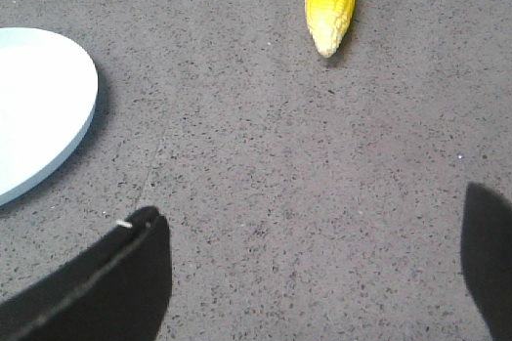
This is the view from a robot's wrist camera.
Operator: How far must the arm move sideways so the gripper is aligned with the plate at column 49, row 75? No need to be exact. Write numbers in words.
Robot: Nine inches left
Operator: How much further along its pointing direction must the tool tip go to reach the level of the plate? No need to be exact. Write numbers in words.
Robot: Eleven inches
